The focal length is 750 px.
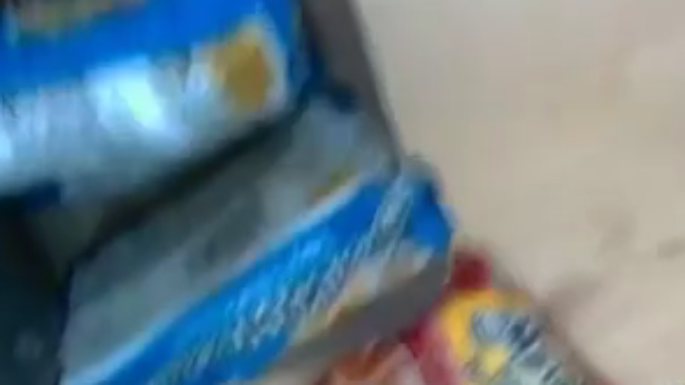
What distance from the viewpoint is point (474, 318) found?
1.006 ft

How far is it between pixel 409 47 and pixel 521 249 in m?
0.103

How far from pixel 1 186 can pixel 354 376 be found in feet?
0.541

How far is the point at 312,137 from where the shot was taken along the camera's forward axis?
23.8 centimetres

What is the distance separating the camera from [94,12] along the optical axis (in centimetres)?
17.4

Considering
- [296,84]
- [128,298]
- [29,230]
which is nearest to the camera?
[296,84]

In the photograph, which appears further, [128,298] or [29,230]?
[29,230]

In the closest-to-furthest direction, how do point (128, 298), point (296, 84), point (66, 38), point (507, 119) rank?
point (66, 38), point (296, 84), point (128, 298), point (507, 119)

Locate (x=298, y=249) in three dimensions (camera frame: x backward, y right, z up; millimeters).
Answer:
(-211, -11, -16)

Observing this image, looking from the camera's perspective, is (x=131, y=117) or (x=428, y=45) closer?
(x=131, y=117)

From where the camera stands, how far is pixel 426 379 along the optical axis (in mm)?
307

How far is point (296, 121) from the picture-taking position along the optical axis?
0.250 meters

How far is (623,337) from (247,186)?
0.220m

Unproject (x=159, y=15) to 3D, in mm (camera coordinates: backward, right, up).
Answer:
(-171, -37, 37)

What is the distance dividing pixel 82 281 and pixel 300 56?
0.376ft

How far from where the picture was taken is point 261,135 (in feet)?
0.836

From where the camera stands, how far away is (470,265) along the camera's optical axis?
31.2cm

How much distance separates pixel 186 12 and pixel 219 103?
2.1 cm

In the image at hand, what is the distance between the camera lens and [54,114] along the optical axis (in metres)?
0.174

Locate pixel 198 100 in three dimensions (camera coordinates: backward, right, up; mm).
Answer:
(-178, -31, 20)

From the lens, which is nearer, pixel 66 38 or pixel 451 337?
pixel 66 38

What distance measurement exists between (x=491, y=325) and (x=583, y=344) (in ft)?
0.240

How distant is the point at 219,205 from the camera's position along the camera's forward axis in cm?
23.7
